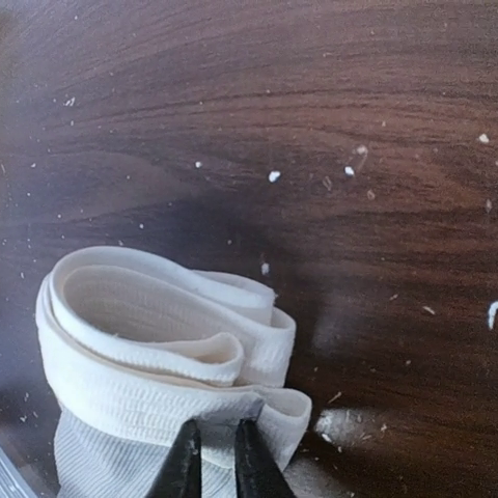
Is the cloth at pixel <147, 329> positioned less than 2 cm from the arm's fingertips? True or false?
False.
